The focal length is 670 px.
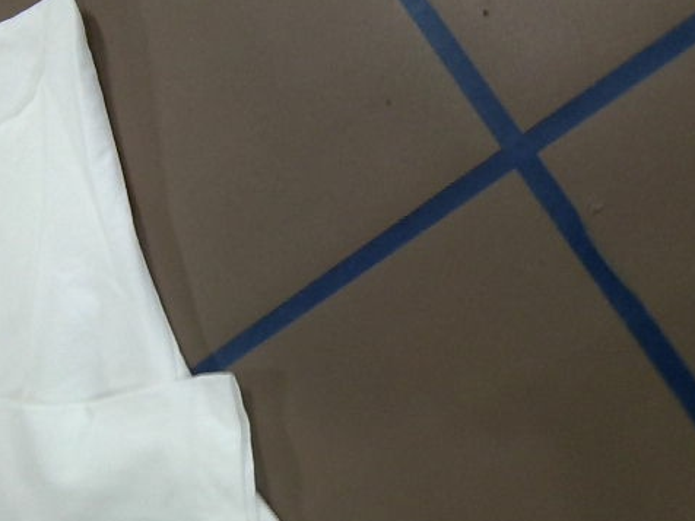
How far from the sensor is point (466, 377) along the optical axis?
0.908ft

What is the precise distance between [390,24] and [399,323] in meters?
0.13

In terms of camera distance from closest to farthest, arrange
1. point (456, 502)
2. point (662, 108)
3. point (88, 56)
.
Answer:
point (662, 108), point (456, 502), point (88, 56)

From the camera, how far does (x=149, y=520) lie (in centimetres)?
32.2

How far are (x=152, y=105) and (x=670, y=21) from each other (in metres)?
0.24

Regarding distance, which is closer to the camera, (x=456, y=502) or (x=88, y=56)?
(x=456, y=502)

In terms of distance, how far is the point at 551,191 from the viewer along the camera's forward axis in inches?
10.53

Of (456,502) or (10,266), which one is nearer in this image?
(456,502)

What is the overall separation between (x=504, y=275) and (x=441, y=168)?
0.05 meters

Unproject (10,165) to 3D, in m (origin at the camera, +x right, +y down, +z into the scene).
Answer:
(-0.183, -0.052, 0.372)

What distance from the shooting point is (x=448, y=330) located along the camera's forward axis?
0.28m

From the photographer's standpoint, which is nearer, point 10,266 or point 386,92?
point 386,92

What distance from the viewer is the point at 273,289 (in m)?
0.31

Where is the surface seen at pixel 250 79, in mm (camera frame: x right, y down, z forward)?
(-46, -86, 322)

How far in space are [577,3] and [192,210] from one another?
0.20m

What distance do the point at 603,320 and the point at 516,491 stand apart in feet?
0.25

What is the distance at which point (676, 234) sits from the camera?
9.83 inches

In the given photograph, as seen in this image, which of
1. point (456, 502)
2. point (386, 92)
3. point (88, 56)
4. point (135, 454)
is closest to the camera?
point (456, 502)

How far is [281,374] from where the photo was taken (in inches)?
12.15

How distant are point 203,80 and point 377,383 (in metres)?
0.17

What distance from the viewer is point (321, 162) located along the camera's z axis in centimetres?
30.6

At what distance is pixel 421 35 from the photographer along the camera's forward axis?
291 millimetres

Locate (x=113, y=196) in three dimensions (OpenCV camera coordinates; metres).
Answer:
(-0.116, -0.032, 0.337)
